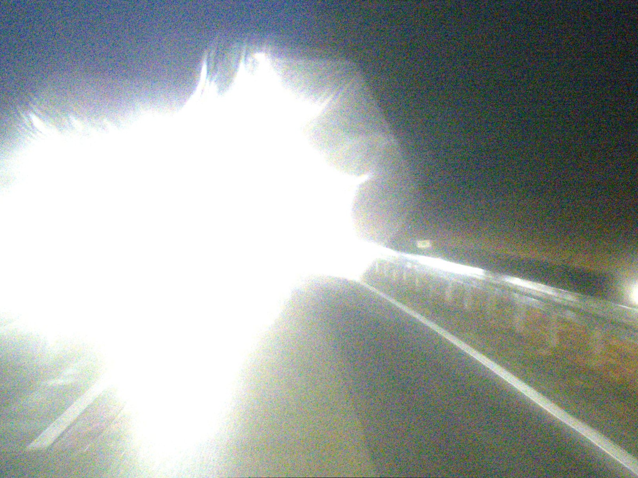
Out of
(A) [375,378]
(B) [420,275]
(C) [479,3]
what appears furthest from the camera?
(C) [479,3]

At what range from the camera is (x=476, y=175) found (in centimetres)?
4606

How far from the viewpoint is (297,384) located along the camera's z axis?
12.2 m

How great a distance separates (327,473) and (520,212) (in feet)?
72.9

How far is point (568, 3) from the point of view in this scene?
30725 mm

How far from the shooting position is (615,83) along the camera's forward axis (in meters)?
28.5

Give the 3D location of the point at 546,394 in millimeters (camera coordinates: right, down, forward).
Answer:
(1921, 1303, 11506)

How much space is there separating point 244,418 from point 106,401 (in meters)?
1.41

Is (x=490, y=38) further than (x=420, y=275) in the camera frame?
Yes

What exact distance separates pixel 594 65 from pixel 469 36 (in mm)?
10255

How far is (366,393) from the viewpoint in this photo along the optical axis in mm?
11752

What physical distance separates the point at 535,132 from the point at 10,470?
28419 mm

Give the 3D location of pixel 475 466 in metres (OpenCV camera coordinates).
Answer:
(0.94, 1.36, 8.23)

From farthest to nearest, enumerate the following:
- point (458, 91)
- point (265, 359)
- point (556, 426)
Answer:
point (458, 91), point (265, 359), point (556, 426)

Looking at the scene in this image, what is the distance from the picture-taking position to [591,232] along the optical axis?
20983mm

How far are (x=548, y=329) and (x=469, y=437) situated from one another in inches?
308

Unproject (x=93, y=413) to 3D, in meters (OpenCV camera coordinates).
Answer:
(-1.72, 1.32, 10.44)

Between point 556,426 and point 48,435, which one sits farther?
point 556,426

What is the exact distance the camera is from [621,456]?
8482 mm

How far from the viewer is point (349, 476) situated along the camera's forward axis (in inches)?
310

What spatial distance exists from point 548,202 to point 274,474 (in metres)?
20.7

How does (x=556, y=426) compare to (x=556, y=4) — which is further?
(x=556, y=4)

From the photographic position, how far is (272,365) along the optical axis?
534 inches
